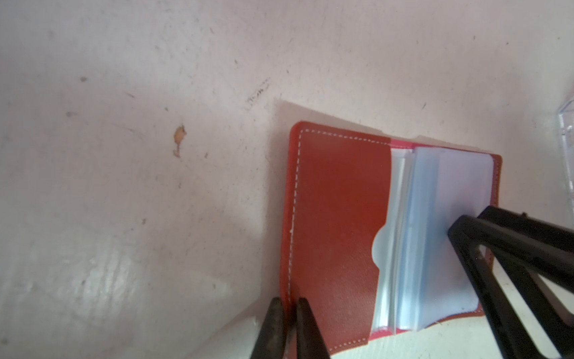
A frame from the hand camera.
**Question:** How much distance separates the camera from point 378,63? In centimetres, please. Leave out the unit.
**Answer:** 11.2

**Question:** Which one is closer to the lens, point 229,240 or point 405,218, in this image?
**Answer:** point 229,240

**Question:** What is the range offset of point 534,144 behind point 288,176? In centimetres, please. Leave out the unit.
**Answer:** 7.7

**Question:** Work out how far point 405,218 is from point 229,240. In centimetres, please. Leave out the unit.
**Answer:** 9.1

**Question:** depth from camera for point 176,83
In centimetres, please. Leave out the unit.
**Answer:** 8.1

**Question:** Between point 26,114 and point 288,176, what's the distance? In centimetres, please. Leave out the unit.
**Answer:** 8.4

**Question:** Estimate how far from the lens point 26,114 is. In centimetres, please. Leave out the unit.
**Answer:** 6.7

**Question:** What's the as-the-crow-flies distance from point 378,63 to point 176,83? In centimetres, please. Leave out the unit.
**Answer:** 9.3

